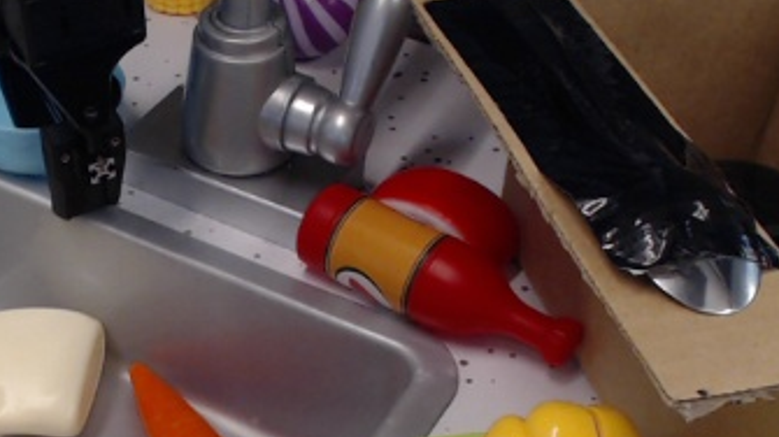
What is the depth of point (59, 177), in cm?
52.8
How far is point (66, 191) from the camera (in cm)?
53.5
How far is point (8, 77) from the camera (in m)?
0.57
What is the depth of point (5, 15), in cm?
52.2
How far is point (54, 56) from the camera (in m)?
0.52
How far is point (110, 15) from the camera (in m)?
0.51
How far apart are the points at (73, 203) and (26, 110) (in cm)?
6.2
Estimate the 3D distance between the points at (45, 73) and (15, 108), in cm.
6.8
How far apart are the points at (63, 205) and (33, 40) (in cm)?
6.7
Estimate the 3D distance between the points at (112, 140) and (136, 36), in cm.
4.0
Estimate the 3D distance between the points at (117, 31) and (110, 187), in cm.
6.4
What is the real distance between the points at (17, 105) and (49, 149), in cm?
6.8
